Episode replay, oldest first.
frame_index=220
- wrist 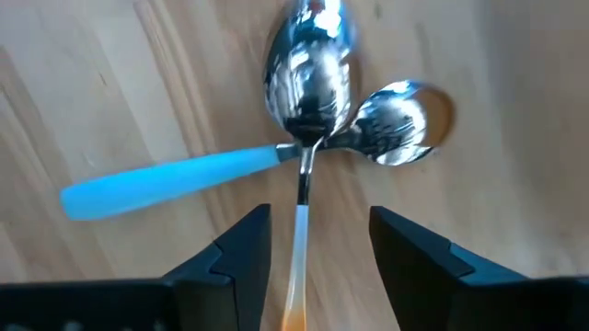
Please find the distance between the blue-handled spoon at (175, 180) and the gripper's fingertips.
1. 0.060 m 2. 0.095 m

1

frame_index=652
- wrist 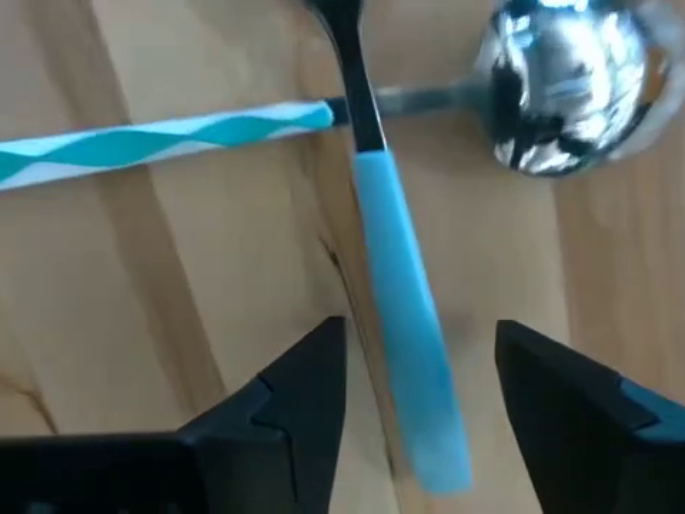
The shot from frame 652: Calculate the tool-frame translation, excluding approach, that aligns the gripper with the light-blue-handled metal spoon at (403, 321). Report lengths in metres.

0.008 m left, 0.007 m up

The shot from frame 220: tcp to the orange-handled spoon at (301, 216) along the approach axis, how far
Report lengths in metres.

0.006 m

